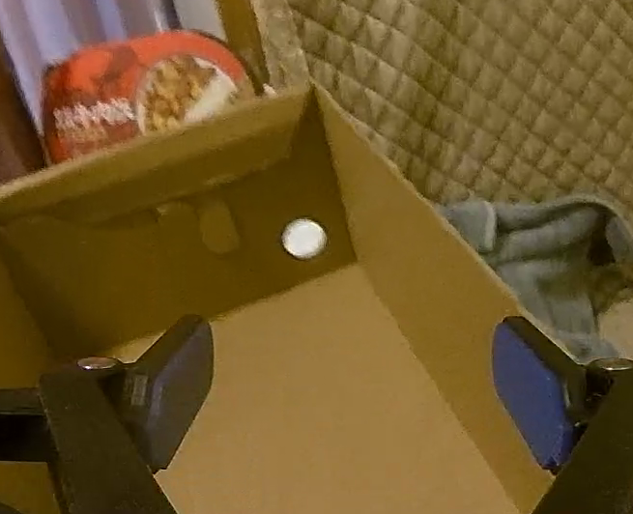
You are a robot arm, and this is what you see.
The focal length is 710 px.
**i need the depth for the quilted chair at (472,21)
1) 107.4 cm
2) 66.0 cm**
2)

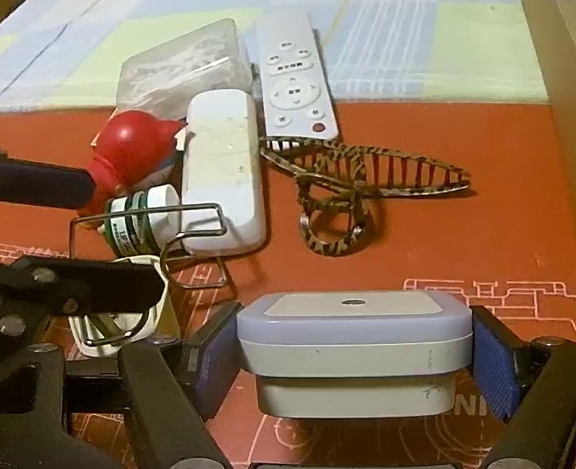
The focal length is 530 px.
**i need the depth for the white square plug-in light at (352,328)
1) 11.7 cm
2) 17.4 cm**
1)

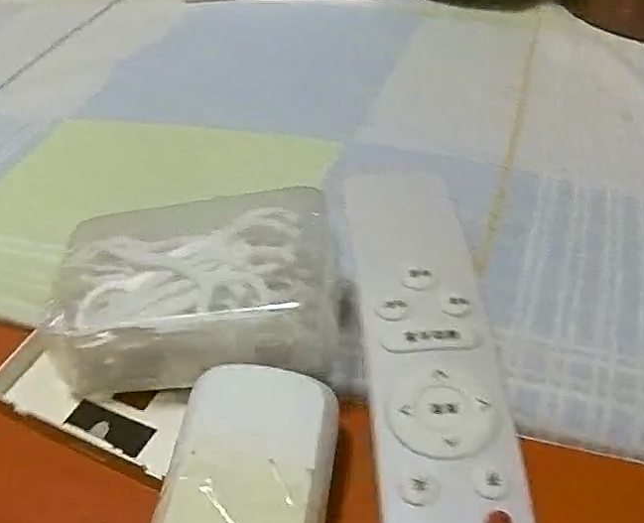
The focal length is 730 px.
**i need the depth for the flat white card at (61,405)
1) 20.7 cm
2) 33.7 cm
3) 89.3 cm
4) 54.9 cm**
1)

